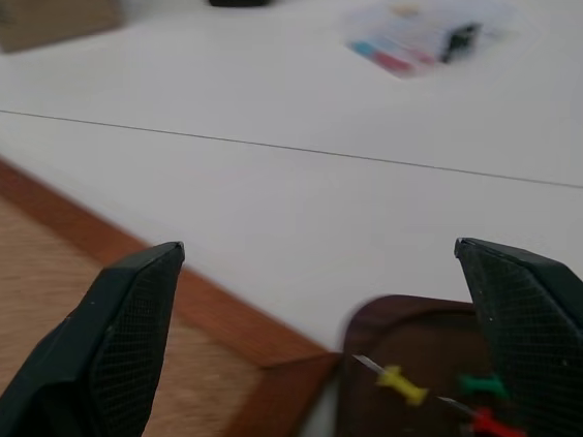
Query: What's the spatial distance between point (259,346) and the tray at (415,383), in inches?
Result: 2 in
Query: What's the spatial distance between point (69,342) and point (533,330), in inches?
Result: 3 in
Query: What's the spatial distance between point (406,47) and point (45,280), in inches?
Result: 11 in
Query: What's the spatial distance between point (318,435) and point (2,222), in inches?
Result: 6 in
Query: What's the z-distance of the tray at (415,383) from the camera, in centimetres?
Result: 13 cm
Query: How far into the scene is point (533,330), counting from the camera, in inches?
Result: 3 in
